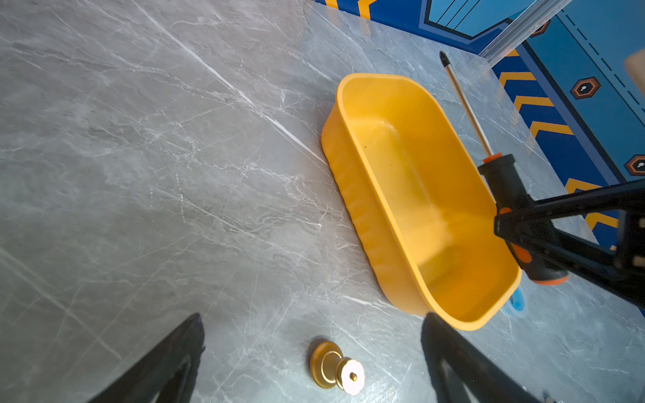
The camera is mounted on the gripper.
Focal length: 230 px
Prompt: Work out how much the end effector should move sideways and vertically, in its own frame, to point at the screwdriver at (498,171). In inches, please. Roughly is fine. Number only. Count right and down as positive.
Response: (6, -1)

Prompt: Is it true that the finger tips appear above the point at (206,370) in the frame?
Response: yes

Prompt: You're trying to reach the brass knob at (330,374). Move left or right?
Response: right

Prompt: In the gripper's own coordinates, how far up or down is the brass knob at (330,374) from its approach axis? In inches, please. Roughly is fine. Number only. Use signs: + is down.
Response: 4

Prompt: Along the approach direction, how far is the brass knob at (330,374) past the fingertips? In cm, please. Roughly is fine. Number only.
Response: 3

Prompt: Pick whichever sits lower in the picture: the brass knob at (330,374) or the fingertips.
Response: the brass knob at (330,374)

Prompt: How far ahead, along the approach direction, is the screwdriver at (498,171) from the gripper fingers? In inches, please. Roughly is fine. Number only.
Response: 4

